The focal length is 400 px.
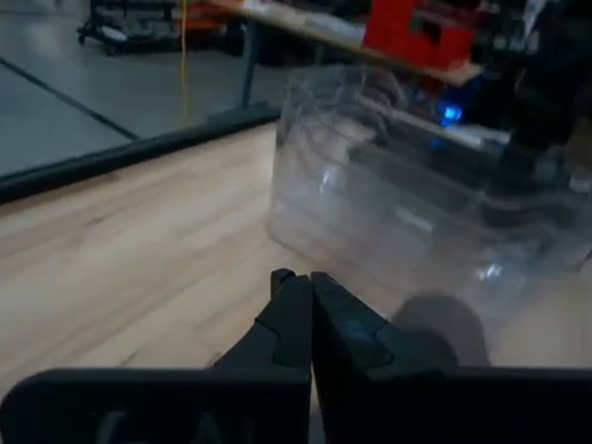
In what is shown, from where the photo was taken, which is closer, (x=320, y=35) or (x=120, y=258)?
(x=120, y=258)

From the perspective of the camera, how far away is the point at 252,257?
36.6cm

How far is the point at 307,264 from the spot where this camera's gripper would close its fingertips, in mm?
268

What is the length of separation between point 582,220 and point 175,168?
39.2 cm

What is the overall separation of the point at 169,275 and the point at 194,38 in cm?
480.6

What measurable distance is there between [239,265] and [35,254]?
0.537ft

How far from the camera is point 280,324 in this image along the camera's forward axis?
0.073 m

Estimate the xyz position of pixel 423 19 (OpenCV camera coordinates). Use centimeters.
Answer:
(72.0, -115.1, 229.9)

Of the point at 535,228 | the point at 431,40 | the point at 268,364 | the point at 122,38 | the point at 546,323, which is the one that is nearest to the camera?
the point at 268,364

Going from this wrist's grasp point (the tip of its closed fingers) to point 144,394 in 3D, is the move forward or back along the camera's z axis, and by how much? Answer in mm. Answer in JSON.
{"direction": "back", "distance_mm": 77}

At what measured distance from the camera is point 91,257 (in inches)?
12.45

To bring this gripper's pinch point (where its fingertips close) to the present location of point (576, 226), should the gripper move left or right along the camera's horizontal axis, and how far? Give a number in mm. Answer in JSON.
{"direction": "right", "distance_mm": 165}

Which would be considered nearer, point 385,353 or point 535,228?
point 385,353

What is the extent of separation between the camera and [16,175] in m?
0.355

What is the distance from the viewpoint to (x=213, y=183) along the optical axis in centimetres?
46.0

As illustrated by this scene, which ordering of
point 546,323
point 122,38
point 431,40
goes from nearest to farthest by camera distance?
point 546,323, point 431,40, point 122,38

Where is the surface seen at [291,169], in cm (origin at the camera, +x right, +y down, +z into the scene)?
(-0.4, -4.6, 35.2)

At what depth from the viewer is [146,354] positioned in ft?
0.836

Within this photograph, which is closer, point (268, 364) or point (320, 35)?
point (268, 364)

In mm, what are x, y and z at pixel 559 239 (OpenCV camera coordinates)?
(163, 11, 254)

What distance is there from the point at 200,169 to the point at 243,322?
9.55 inches

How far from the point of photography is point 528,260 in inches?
10.37

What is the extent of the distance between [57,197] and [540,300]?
496 mm

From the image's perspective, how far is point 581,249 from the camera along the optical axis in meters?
0.253

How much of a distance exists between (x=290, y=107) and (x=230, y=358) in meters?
0.297

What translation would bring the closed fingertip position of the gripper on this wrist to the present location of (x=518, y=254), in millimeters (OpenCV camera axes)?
(139, 1, 154)

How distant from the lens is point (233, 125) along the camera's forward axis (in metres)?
0.598
